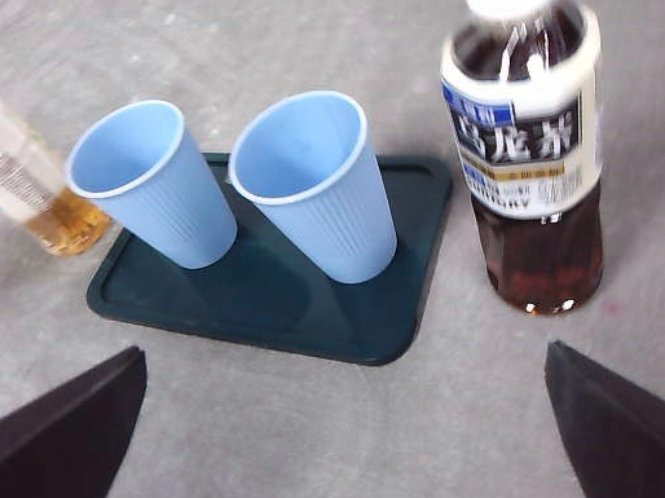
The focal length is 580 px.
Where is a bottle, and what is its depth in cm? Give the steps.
Position in the image: (520, 64)
Edges: (452, 118), (598, 116)
Size in pixels = √((598 - 452)² + (118 - 116)²) = 146 px
Real size ≈ 5.5 cm
Distance from the camera = focal length · real size / size in pixels = 580 · 5.5 / 146 = 21.8 cm
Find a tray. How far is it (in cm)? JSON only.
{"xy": [264, 296], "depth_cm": 40.4}
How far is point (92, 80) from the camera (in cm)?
66.5
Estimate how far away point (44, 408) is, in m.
0.094
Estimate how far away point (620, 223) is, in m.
0.352
